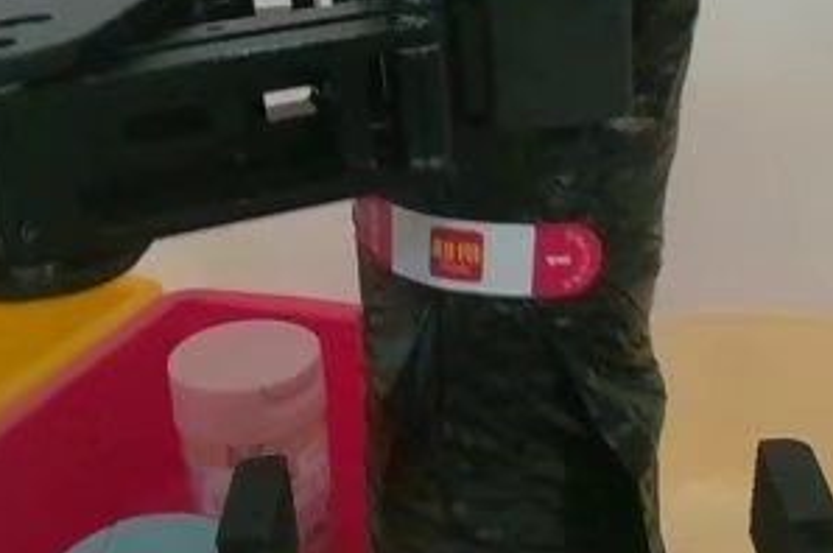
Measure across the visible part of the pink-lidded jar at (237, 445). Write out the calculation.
Real size: about 4.6 cm
Edge pixels: (183, 448), (325, 441)
Size in the image = sqrt((325 - 183)^2 + (448 - 441)^2) = 142 px
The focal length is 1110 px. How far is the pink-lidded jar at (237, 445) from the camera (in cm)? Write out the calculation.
Distance from the camera = focal length * real size / size in the image = 1110 * 4.6 / 142 = 36.0 cm
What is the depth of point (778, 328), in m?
0.400
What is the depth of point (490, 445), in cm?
15.0
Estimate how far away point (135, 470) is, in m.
0.412
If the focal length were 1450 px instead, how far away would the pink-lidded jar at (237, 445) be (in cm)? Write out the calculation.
Distance from the camera = focal length * real size / size in the image = 1450 * 4.6 / 142 = 47.0 cm
